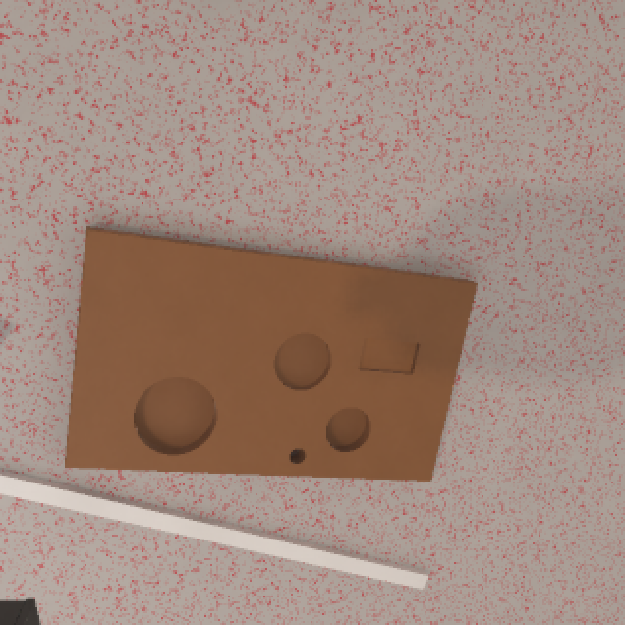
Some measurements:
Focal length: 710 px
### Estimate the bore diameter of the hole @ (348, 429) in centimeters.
around 2.2 centimetres

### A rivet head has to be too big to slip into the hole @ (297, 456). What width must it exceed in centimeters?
around 0.8 centimetres

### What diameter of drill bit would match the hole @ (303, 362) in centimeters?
around 2.6 centimetres

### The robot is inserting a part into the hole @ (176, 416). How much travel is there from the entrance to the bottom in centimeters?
around 0.8 centimetres

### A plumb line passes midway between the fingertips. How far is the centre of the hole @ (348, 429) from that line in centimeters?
around 8.4 centimetres

